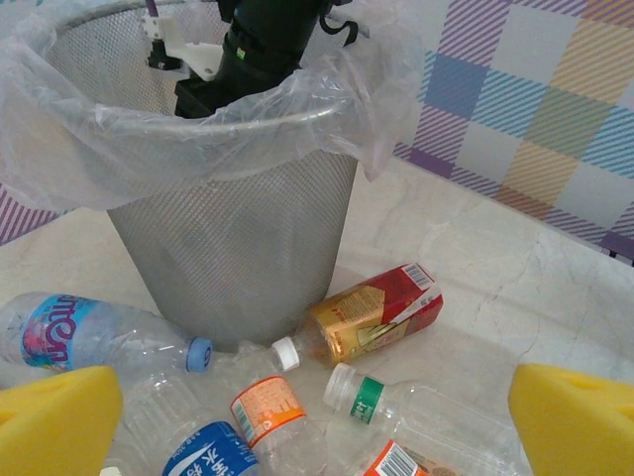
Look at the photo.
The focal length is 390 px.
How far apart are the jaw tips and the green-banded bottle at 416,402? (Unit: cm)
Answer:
About 33.4 centimeters from the green-banded bottle at 416,402.
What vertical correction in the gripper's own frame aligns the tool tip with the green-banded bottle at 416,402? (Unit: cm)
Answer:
Go 24.1 centimeters down.
